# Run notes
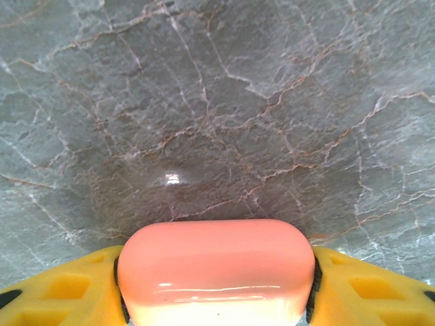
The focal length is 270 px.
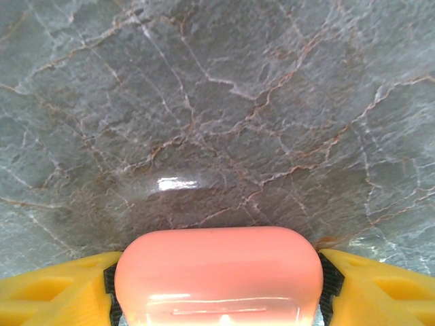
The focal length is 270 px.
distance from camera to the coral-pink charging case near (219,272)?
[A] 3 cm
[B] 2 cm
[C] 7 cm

C

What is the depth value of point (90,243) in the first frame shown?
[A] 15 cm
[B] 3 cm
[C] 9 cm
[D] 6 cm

C

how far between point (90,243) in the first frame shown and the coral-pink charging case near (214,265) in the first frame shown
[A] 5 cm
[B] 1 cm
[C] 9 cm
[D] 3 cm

A

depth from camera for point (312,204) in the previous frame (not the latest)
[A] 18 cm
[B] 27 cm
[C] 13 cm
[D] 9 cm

D

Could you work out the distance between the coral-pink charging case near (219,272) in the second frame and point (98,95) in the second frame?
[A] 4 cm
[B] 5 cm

B

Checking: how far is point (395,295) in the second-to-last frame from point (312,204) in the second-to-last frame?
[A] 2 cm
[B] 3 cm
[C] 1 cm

B

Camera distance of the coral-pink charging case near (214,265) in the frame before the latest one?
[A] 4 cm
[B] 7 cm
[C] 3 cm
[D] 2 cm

B

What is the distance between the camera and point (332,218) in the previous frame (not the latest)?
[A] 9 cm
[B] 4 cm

A

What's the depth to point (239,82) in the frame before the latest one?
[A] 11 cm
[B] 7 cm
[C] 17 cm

B

